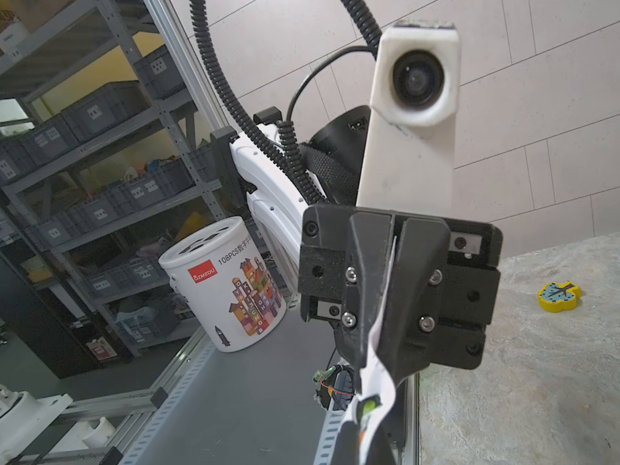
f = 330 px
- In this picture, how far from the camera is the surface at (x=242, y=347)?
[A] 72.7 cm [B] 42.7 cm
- A
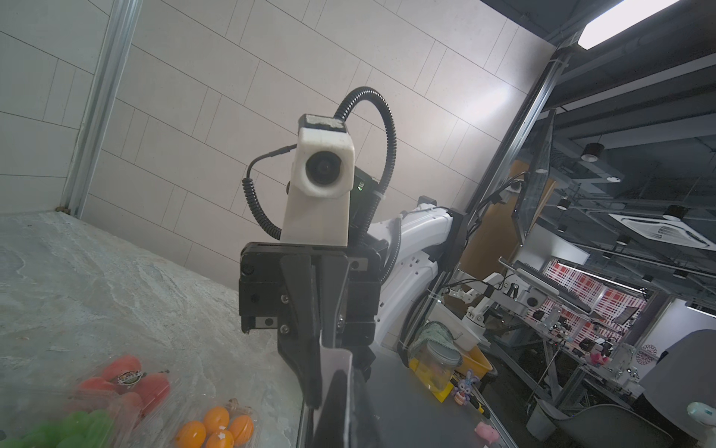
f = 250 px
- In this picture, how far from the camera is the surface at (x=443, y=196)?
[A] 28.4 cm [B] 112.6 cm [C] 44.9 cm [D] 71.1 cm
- D
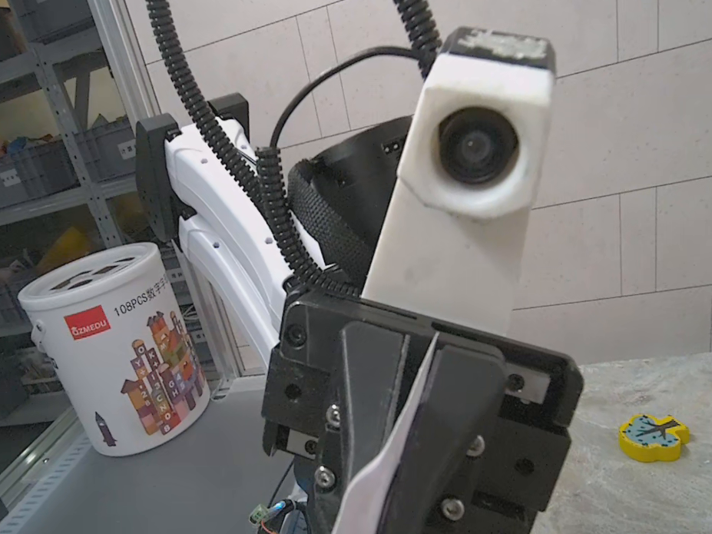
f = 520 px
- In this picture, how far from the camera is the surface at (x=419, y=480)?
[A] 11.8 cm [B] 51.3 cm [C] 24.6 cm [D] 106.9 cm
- A
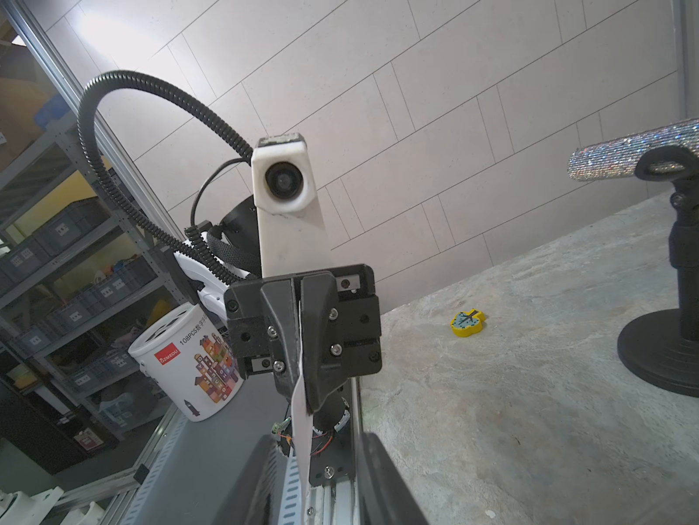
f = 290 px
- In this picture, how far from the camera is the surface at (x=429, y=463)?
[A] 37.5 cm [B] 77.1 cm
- A
